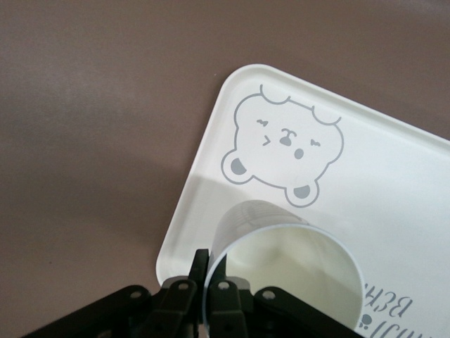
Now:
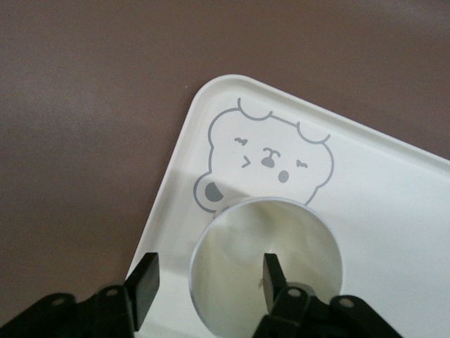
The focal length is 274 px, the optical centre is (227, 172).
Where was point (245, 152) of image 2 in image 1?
[266, 132]
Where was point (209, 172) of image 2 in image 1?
[235, 149]
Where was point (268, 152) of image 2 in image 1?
[285, 132]
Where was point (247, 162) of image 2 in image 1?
[267, 141]
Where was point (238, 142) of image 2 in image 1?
[260, 123]
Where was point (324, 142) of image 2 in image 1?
[336, 124]
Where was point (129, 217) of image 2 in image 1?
[167, 187]
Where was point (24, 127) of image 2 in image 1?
[78, 110]
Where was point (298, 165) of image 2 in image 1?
[312, 143]
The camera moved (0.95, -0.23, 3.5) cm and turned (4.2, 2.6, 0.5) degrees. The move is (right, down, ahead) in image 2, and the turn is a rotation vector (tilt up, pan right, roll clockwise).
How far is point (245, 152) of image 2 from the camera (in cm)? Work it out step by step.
Match in image 1: (266, 132)
Lens distortion: small
Corrected for the turn = (266, 132) rotated by (-4.2, -2.6, -0.5) degrees = (253, 152)
Parallax in x = 253 − 245 = 8 px, too small to triangulate
Depth ≈ 21.2 cm
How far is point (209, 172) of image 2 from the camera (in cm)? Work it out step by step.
Match in image 1: (235, 149)
Lens distortion: small
Corrected for the turn = (235, 149) rotated by (-4.2, -2.6, -0.5) degrees = (222, 169)
Parallax in x = 222 − 209 = 13 px
Pixels from centre = 222 − 227 = -5 px
Depth = (focal length × move right − pixels from centre × move ahead) ÷ parallax = (274 × 0.95 − (-5) × 3.5) ÷ 13 = (260.3 − (-17.5)) ÷ 13 = 277.8 ÷ 13 = 21.4 cm
